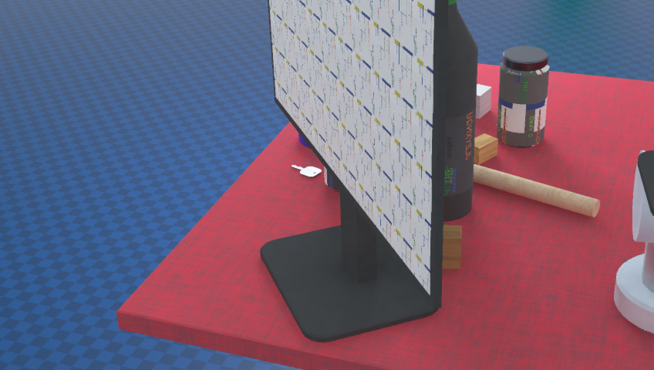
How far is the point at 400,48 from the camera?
89.5 cm

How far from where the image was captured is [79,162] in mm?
2847

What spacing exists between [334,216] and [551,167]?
1.122 ft

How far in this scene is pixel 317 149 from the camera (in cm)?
122.0

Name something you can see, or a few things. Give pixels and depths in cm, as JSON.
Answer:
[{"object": "monitor", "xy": [375, 154], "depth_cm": 101.6}, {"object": "jar", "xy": [523, 96], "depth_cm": 146.9}]

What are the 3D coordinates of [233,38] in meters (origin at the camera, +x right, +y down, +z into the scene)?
(-0.347, -0.544, 3.668)

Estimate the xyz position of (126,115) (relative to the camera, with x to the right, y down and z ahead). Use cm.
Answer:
(-62.9, -21.9, 311.4)

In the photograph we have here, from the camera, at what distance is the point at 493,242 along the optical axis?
129.0cm

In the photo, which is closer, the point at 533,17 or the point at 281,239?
the point at 281,239

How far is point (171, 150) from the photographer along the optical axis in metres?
2.89

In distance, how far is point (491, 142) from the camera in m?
1.48

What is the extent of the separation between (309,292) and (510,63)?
0.50 meters

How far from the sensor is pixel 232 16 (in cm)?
387.4

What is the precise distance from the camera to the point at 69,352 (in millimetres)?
2089

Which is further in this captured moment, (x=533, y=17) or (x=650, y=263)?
(x=533, y=17)

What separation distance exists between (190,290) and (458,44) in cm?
45.1

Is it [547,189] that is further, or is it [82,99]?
[82,99]

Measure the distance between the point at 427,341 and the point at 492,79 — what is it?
75.2 cm
